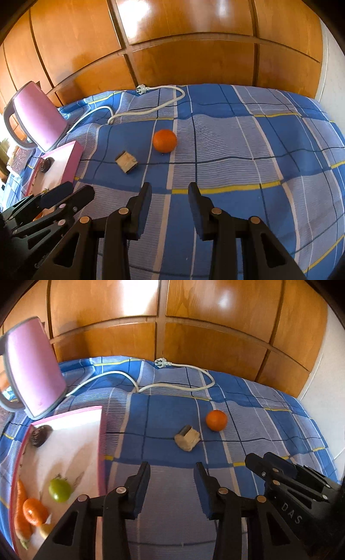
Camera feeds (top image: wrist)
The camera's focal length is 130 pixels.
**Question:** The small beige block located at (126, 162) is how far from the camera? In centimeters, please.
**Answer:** ~19.4 centimetres

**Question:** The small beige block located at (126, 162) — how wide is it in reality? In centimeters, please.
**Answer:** ~2.8 centimetres

